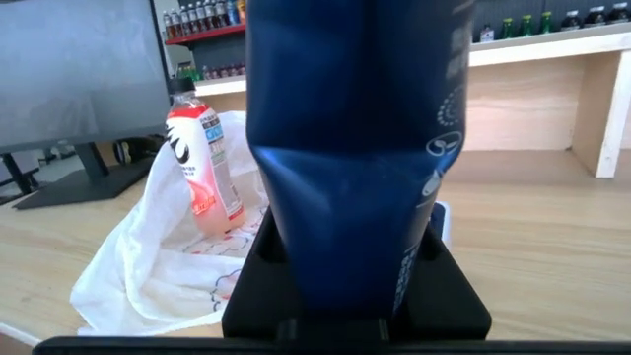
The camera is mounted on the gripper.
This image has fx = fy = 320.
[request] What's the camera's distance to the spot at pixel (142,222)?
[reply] approximately 405 millimetres
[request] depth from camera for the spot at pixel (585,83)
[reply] approximately 454 millimetres
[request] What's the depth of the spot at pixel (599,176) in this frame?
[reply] approximately 426 millimetres
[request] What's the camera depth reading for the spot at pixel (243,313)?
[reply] approximately 68 millimetres
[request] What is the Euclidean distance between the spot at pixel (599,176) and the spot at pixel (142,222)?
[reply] approximately 594 millimetres
